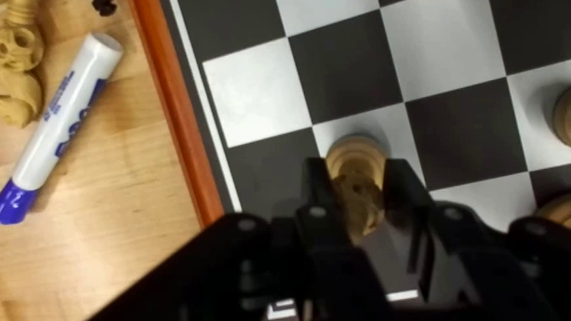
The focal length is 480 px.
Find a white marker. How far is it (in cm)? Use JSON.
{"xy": [63, 113], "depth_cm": 24.4}
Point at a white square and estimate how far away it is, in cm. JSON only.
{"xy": [539, 147], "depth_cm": 19.9}
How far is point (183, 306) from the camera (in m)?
0.09
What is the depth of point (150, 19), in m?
0.23
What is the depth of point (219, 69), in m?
0.22
